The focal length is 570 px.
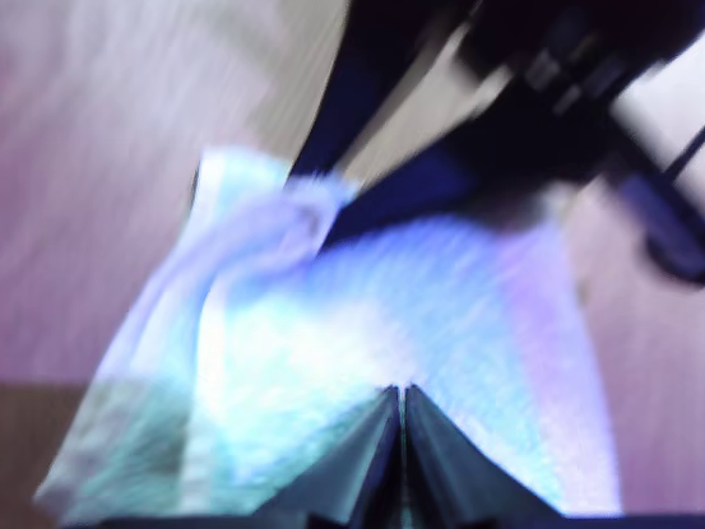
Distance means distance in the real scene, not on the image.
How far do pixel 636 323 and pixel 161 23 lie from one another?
0.210 metres

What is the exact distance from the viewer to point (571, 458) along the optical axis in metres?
0.165

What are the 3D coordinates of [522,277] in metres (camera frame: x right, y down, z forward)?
(0.057, 0.004, 0.192)

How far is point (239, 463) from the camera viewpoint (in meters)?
0.139

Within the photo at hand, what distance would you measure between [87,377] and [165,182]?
0.221ft

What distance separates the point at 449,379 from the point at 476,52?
0.088m

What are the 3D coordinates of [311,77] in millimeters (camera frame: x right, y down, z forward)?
(-16, -74, 233)

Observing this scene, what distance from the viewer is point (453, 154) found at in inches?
5.48

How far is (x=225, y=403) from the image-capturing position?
0.145 meters

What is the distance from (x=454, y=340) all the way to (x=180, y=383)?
0.078m

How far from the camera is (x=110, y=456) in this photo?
13.9cm

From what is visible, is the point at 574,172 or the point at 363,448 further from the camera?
the point at 574,172

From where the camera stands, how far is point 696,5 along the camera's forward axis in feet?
0.393

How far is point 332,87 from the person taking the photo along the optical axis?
0.470 feet

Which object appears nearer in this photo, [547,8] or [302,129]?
[547,8]

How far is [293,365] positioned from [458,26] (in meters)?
0.094

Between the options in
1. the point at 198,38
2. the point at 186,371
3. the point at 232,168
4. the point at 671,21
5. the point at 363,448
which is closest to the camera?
the point at 363,448

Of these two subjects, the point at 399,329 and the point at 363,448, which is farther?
the point at 399,329

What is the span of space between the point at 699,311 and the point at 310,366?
157mm

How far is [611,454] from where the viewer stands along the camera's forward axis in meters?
0.173

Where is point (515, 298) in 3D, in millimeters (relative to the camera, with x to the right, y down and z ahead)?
(54, 11, 186)

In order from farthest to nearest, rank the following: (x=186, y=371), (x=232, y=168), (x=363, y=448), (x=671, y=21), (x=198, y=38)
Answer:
(x=198, y=38), (x=232, y=168), (x=186, y=371), (x=671, y=21), (x=363, y=448)

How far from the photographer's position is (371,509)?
8.8 centimetres
